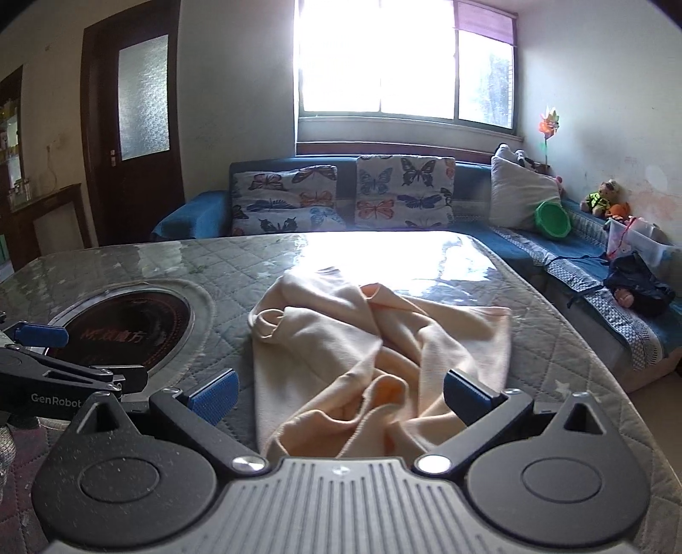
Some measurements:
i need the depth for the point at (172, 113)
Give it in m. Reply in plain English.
The camera sees the point at (172, 113) at a depth of 1.64 m.

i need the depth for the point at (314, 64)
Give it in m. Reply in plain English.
The camera sees the point at (314, 64) at a depth of 2.16 m.

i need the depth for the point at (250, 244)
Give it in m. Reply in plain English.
The camera sees the point at (250, 244) at a depth of 0.59 m.

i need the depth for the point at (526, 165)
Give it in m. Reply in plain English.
The camera sees the point at (526, 165) at a depth of 1.84 m.

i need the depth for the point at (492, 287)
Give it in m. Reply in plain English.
The camera sees the point at (492, 287) at a depth of 0.44 m.

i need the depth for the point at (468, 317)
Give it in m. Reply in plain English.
The camera sees the point at (468, 317) at a depth of 0.34 m.

